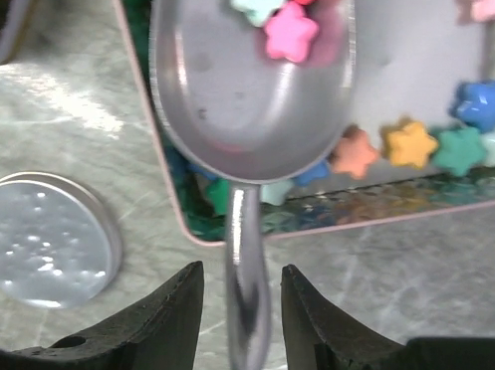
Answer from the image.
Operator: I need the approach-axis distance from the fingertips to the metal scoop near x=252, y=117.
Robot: 55mm
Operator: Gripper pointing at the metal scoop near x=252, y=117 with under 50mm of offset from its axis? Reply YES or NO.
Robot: YES
